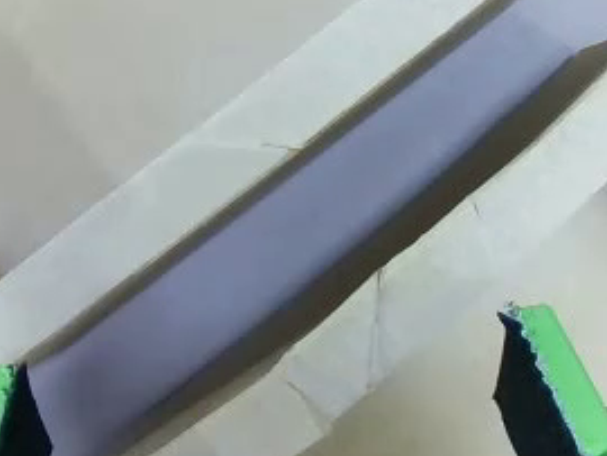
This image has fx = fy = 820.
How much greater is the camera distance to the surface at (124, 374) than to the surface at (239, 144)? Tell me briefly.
Roughly 9.9cm farther from the camera.
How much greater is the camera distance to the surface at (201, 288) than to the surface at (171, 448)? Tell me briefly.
Roughly 10.0cm farther from the camera.
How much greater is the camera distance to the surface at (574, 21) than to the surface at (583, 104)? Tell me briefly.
Roughly 8.8cm farther from the camera.
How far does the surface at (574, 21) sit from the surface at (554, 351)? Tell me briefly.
It comes to 14.7cm.
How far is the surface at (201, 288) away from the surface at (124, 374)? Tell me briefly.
Around 3.6cm.
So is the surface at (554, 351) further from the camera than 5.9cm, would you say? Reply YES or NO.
YES
